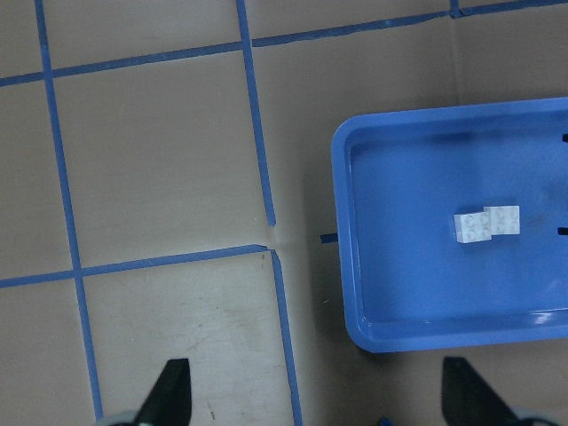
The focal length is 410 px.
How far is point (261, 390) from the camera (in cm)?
49.7
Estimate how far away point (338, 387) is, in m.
0.495
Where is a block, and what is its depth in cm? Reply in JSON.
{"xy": [472, 225], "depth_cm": 46.4}
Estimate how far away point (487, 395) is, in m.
0.117
